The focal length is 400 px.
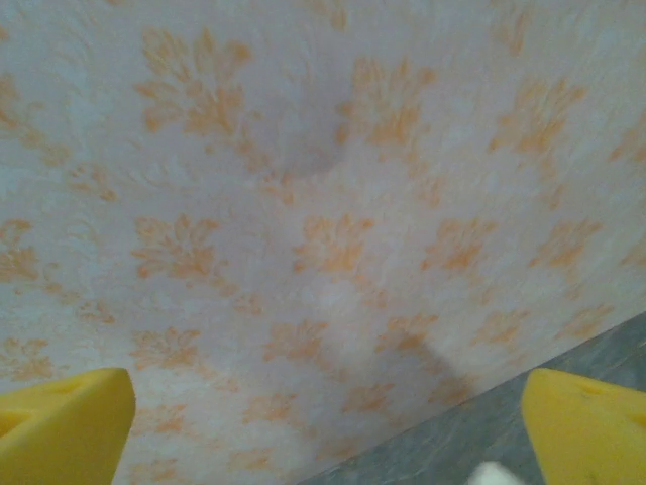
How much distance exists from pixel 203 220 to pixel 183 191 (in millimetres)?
21

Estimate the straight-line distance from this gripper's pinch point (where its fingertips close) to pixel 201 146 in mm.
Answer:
145

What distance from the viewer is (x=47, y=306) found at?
23.6 centimetres

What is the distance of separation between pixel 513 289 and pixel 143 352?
28.9cm

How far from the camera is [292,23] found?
0.559ft

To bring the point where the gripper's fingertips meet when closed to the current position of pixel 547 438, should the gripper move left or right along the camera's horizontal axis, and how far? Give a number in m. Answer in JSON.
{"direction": "right", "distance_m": 0.048}

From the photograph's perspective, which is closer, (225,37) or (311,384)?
(225,37)

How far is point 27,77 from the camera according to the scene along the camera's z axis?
0.162 m

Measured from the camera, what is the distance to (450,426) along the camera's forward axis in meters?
0.417

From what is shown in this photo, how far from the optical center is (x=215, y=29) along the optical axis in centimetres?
16.6

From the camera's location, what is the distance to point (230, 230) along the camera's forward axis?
0.230 m

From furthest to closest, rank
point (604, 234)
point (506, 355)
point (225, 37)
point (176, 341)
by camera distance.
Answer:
point (506, 355) → point (604, 234) → point (176, 341) → point (225, 37)

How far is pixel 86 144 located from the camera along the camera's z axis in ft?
0.602

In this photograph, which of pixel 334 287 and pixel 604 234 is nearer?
pixel 334 287

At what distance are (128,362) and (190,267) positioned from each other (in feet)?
0.331

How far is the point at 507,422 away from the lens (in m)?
0.391

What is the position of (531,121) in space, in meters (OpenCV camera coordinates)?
(0.118, -0.068, 0.226)

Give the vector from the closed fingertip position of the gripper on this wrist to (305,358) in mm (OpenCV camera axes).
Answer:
(-18, 61, 227)

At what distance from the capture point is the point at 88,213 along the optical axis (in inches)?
8.07

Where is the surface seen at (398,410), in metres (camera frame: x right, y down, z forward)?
(0.074, 0.178, 0.409)

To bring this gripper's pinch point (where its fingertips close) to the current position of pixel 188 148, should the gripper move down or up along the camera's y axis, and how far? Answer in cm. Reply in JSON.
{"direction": "up", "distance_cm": 8.0}

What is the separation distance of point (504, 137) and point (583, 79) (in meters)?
0.050

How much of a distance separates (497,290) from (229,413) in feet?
0.828

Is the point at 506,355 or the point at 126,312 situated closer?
the point at 126,312

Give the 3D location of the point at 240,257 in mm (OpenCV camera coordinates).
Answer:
(-53, 11, 244)

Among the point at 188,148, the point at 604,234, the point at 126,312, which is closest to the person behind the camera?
the point at 188,148

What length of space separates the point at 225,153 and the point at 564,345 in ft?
1.256
